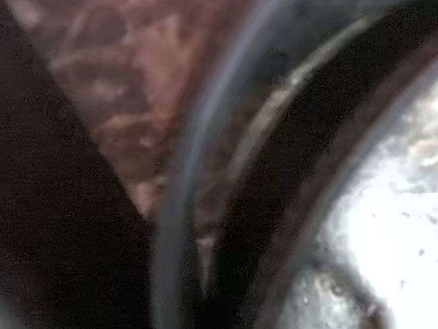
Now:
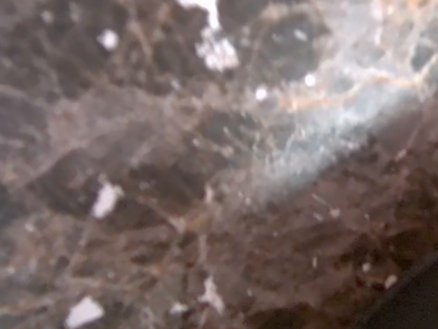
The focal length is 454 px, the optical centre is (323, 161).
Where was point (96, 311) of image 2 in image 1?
out of view
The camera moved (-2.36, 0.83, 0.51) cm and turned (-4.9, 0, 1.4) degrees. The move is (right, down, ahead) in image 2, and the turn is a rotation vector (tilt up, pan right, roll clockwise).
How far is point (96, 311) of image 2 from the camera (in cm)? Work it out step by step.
Same point in image 1: out of view, so can't triangulate
Estimated depth ≈ 6.5 cm
